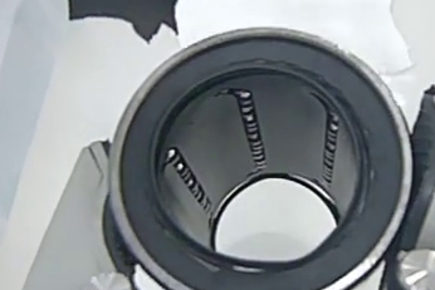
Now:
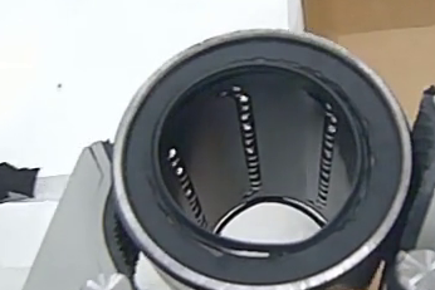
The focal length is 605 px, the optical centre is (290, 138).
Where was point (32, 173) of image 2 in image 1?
out of view
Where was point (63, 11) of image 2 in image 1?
out of view
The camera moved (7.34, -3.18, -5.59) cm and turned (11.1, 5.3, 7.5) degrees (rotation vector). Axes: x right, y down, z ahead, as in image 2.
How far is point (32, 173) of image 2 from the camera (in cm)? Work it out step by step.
Match in image 1: out of view, so can't triangulate
Estimated depth ≈ 22.4 cm
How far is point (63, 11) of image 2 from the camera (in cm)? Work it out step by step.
Match in image 1: out of view, so can't triangulate
Estimated depth ≈ 42.6 cm
